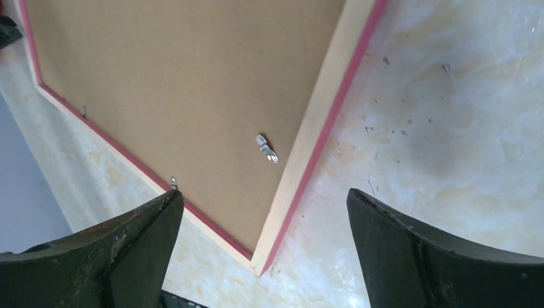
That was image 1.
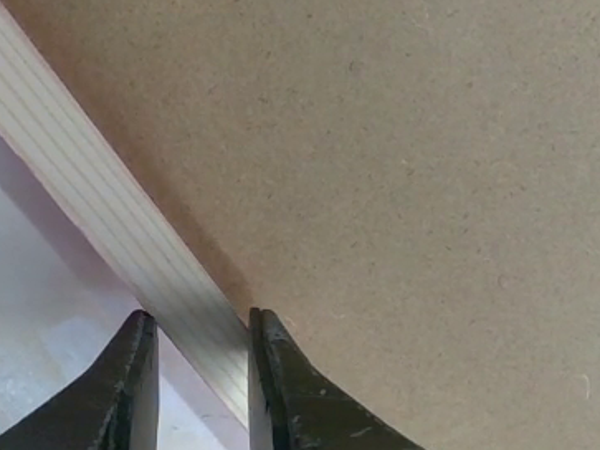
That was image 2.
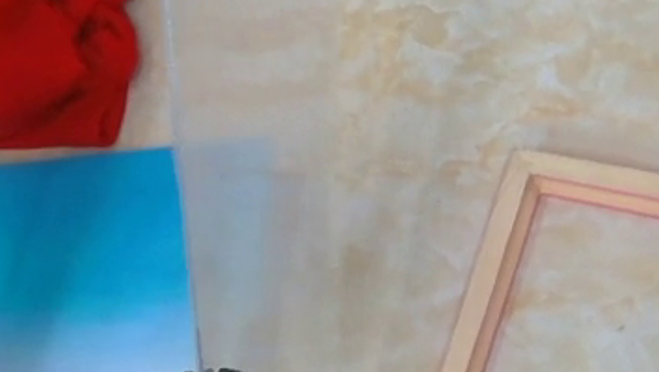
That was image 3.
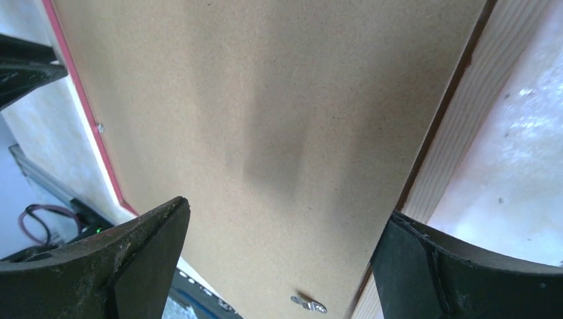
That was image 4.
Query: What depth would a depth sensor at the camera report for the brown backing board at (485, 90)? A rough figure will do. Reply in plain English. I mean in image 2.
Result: From the lens, the brown backing board at (485, 90) is about 0.17 m away.
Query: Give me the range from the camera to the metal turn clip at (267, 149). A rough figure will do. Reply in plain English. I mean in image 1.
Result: The metal turn clip at (267, 149) lies at roughly 0.22 m from the camera.
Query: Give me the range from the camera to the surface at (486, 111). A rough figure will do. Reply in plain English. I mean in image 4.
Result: From where the picture was taken, the surface at (486, 111) is about 0.12 m away.
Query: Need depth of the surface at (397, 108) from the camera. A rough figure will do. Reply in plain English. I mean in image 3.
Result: The camera's distance to the surface at (397, 108) comes out to 0.56 m.
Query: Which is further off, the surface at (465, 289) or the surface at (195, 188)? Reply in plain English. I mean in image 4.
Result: Ranking the surface at (465, 289) and the surface at (195, 188) by depth, the farther comes out as the surface at (195, 188).
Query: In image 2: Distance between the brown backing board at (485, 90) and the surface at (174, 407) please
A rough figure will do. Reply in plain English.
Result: The surface at (174, 407) lies at a distance from the brown backing board at (485, 90) of about 0.10 m.
